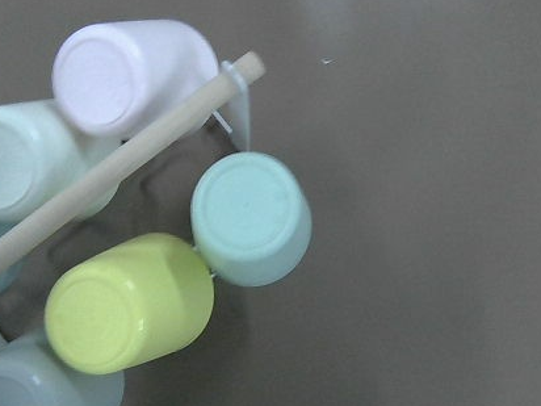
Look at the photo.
[INFO] the spot at 129,74 depth estimate: 32.1 cm
[INFO] the yellow cup @ 128,301 depth: 30.3 cm
[INFO] nearer the camera, the spot at 76,157 or the spot at 493,276: the spot at 76,157
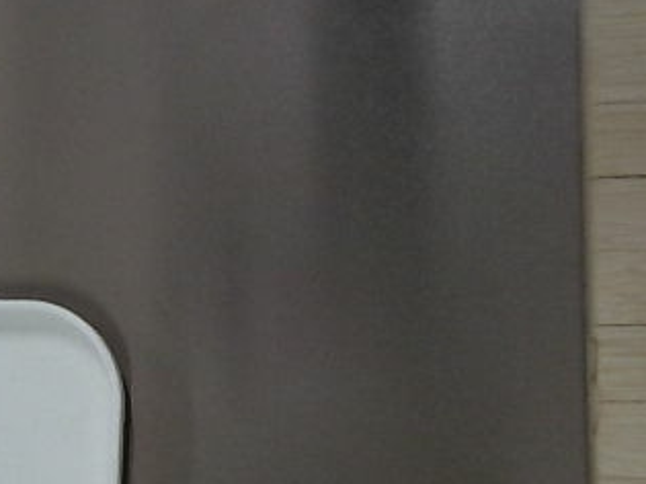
[INFO] the spot at 183,341 depth estimate: 31.9 cm
[INFO] the spot at 52,142 depth: 33.7 cm
